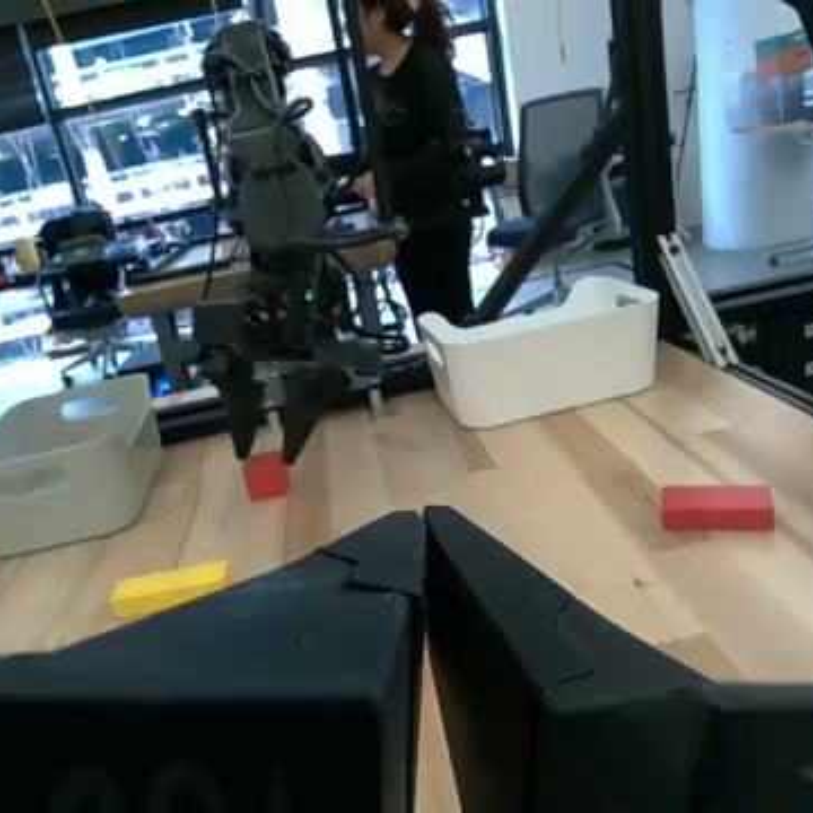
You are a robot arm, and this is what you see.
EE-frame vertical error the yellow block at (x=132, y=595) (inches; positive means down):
8.3
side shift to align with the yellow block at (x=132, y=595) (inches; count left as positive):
5.9
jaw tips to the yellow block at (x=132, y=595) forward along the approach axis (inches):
11.8
